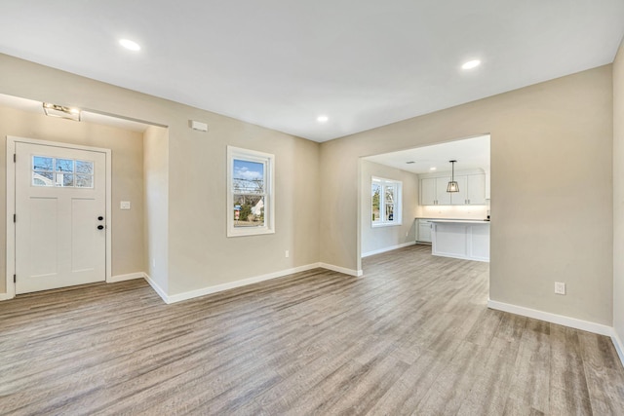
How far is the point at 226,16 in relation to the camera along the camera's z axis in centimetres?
182

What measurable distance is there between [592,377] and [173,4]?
403 cm

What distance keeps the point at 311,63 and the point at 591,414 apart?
3.29 metres

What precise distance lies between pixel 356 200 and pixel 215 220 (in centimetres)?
245

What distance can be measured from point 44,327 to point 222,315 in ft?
5.82

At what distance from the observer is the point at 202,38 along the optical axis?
2.05 metres

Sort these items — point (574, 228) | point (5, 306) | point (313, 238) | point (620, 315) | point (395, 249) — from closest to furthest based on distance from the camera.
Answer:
point (620, 315) < point (574, 228) < point (5, 306) < point (313, 238) < point (395, 249)

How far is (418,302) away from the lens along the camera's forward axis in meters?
3.35

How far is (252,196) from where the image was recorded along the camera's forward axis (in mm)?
4305

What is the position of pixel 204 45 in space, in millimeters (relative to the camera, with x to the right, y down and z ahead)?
(-924, -1397, 2141)

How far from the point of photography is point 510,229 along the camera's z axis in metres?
2.95

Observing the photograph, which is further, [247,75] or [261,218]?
[261,218]

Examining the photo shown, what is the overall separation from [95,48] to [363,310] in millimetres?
3784

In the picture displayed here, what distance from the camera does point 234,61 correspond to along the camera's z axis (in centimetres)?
239

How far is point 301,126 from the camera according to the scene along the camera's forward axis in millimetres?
4207

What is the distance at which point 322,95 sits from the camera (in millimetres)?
3078

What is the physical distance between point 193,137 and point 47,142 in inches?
88.0

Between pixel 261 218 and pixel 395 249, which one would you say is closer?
pixel 261 218

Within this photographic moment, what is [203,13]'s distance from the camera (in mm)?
1787

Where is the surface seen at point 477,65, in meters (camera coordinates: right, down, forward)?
(1.60, -1.38, 2.41)

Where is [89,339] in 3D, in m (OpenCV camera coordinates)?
(-2.14, 1.26, 2.39)

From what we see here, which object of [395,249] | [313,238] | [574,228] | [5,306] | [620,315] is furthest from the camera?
[395,249]

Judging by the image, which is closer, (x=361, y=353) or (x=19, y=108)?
(x=361, y=353)
